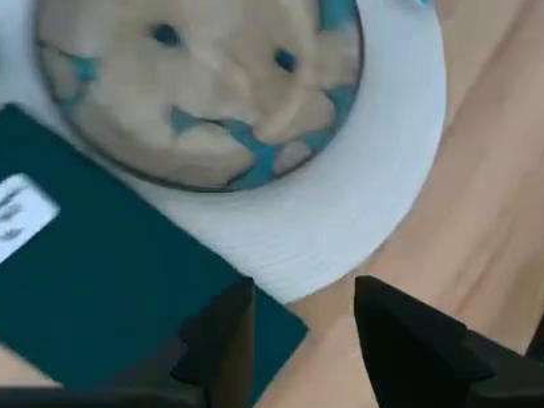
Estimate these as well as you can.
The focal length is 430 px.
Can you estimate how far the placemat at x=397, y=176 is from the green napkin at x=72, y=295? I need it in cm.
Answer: 23.6cm
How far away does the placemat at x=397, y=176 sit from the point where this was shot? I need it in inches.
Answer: 12.7in
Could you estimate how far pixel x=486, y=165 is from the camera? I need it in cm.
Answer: 34.1cm
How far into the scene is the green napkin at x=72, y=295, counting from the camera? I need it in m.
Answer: 0.258m
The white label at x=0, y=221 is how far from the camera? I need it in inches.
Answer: 10.1in
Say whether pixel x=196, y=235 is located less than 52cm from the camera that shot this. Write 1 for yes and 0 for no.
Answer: 1
